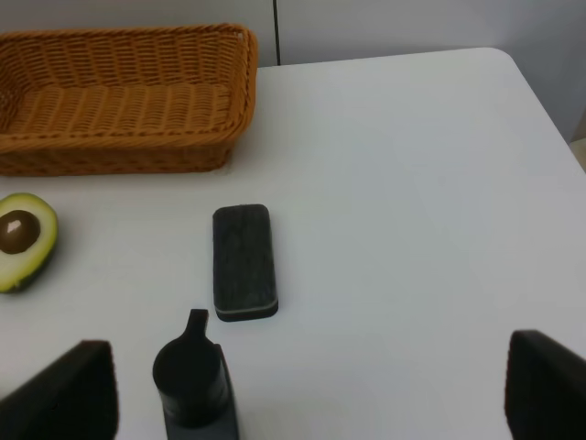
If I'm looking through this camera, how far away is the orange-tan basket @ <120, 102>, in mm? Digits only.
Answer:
622
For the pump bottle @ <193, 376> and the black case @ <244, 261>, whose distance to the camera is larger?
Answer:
black case
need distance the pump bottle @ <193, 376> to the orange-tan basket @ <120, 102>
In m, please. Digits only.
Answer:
0.448
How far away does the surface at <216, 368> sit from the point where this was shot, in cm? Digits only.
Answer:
25.5
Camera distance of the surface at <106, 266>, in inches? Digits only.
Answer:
18.5
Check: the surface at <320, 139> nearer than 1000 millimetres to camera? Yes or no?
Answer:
yes
